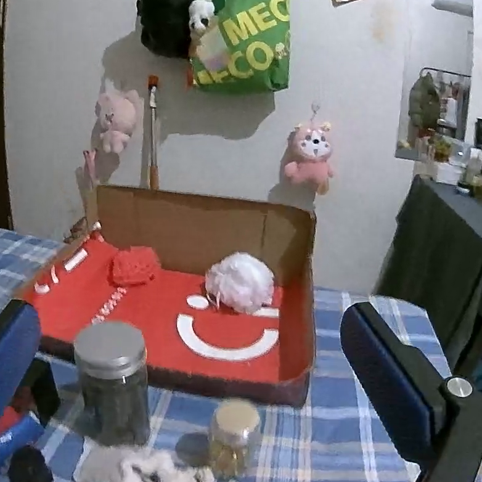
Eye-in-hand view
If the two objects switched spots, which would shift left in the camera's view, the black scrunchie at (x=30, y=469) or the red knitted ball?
The red knitted ball
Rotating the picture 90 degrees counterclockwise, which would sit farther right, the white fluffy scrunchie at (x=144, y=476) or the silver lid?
The white fluffy scrunchie
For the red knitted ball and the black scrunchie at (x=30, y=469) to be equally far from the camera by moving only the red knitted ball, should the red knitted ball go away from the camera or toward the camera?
Toward the camera
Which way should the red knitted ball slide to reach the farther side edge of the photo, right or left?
Right
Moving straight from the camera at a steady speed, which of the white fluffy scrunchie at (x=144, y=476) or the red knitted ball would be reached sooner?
The white fluffy scrunchie
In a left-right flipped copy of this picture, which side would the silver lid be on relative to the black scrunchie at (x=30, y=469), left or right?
Left
